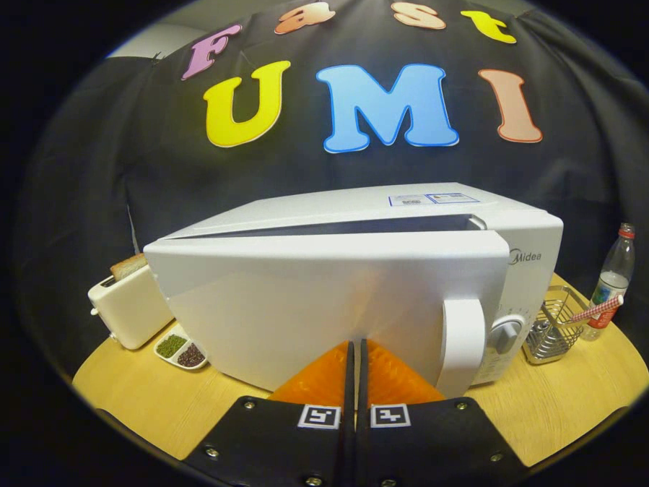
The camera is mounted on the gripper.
I'm checking: the microwave door at (327, 306) further than 0.32 m from the camera?
Answer:
No.
does the grey round knob at (506, 334) sit further than 0.25 m away from the lens
Answer:
No.
Which has the larger distance to the camera, the spot at (208, 161) or the spot at (452, 125)?
Answer:
spot at (208, 161)
What is the depth value of the spot at (183, 337)? Use m. Just the number.
Answer:
0.395
Does the camera see the spot at (268, 334) from a shorter distance than the spot at (412, 160)?
Answer:
Yes.
Which sits in front relative to the camera, the spot at (303, 415) or the spot at (254, 309)?
Answer:
spot at (303, 415)
